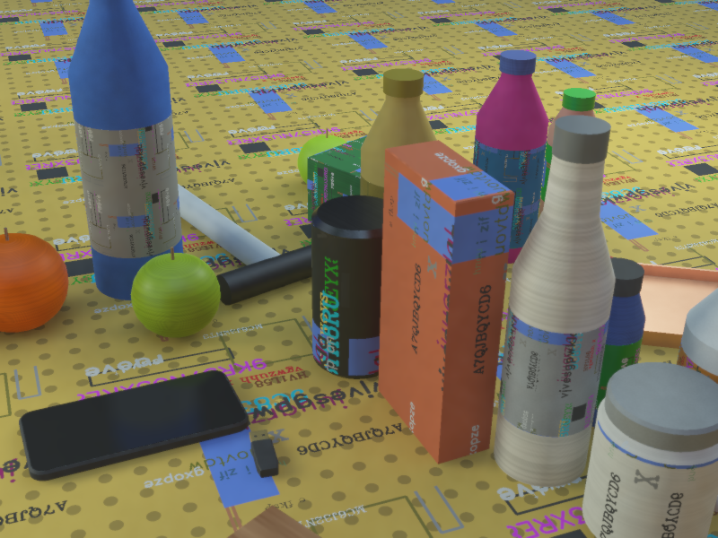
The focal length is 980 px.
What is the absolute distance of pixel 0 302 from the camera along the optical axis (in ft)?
2.379

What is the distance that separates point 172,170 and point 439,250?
0.299m

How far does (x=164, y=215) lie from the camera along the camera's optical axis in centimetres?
79.1

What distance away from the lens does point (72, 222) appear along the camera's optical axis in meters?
0.939

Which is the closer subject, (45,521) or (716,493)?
(716,493)

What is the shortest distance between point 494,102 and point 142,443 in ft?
1.335

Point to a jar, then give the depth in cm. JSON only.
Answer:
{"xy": [654, 455], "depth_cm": 52.3}

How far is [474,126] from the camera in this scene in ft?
3.887

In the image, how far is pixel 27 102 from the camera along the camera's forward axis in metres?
1.239

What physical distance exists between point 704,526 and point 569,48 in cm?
105.9

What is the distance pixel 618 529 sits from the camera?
55.4cm

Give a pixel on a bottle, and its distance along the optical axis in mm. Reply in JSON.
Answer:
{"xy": [557, 317], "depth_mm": 558}

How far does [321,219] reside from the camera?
0.674 meters

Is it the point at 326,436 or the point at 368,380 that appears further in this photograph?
the point at 368,380

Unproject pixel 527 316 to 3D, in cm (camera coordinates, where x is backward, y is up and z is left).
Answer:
(-56.9, -2.8, -9.8)

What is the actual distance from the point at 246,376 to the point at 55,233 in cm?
30.6

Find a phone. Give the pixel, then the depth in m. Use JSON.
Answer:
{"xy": [130, 424], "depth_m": 0.654}

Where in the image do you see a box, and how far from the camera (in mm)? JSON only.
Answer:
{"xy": [442, 295], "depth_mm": 581}

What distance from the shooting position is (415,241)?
601 mm

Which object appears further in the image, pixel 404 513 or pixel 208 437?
pixel 208 437

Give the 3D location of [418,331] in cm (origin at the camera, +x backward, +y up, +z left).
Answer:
(-62.2, -4.0, -3.8)
